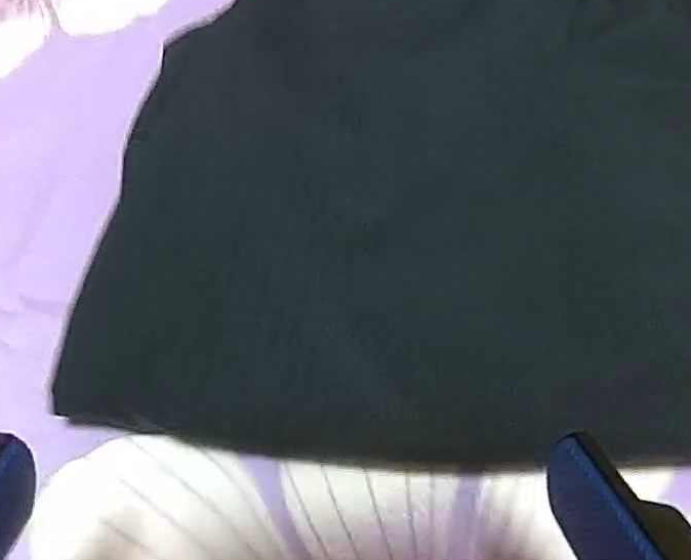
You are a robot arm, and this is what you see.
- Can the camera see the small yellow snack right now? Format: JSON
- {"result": false}
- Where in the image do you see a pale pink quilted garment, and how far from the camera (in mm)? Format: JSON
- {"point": null, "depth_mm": null}
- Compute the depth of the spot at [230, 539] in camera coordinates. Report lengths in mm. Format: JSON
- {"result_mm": 159}
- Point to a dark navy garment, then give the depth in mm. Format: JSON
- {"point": [575, 182], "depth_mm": 213}
